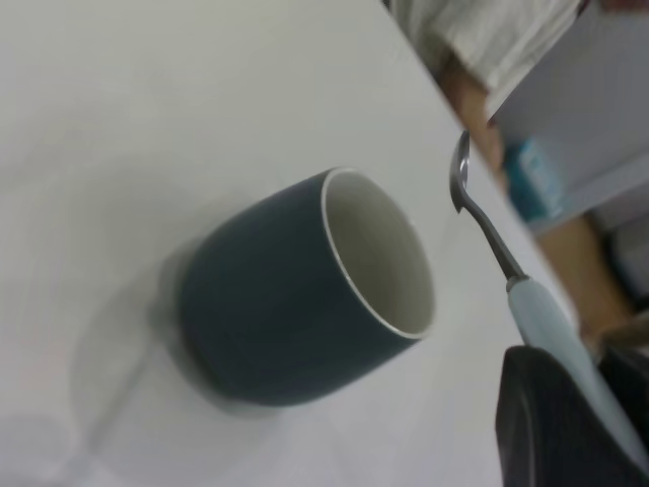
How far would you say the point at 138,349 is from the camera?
0.852 ft

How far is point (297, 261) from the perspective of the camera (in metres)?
0.248

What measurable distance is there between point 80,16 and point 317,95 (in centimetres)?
20.9

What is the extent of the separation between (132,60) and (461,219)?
381 mm

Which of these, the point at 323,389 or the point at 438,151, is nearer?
the point at 323,389

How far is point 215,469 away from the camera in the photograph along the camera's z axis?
0.265 m

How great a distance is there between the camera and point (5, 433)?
205mm

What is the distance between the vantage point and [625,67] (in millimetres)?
1522

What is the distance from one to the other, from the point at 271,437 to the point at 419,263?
0.360 feet

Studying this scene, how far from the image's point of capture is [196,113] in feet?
1.188

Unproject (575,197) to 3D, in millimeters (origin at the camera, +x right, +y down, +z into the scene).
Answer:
(696, -152, 1784)

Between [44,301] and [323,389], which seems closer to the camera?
[44,301]

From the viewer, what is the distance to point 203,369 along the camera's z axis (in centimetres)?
28.2

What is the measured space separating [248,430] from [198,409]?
3.0 cm

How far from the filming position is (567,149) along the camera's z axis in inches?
67.49

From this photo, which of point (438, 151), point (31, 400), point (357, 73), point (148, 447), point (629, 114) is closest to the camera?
point (31, 400)

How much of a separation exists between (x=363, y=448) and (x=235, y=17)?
0.307 m

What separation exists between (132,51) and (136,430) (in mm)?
208

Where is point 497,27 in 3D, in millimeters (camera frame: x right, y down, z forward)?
(277, -372, 1044)

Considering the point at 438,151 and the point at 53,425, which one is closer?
the point at 53,425

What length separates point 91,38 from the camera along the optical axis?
1.060 ft

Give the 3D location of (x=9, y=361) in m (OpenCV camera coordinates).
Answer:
(-0.111, 0.038, 0.216)

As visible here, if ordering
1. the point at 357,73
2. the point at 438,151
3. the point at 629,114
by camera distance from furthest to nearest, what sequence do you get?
1. the point at 629,114
2. the point at 438,151
3. the point at 357,73
